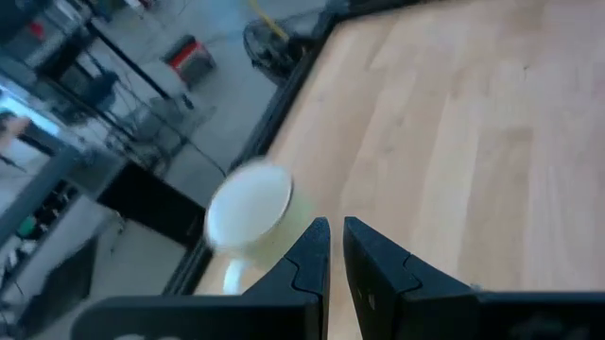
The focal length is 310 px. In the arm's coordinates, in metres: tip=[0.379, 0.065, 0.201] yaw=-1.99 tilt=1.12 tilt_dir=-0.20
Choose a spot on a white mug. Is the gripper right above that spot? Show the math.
White mug: at (259, 217)
Where the gripper would land: below the picture
Gap right in the picture ≈ -0.109 m
Gap up in the picture ≈ 0.099 m
Picture right, in the arm's axes = (cos(yaw), sin(yaw)) = (cos(-1.99), sin(-1.99)) = (-0.407, -0.913)
Picture up, in the arm's axes = (-sin(yaw), cos(yaw)) = (0.913, -0.407)
Move = gap right × picture right + gap up × picture up = -0.109 × (-0.407, -0.913) + 0.099 × (0.913, -0.407) = (0.135, 0.059) m
Target = tip + move = (0.379, 0.065) + (0.135, 0.059) = (0.514, 0.124) m
Length of the move = √(0.135² + 0.059²) = 0.147 m
Lined up (within 0.02 m)? 0.147 ≥ 0.02, so no
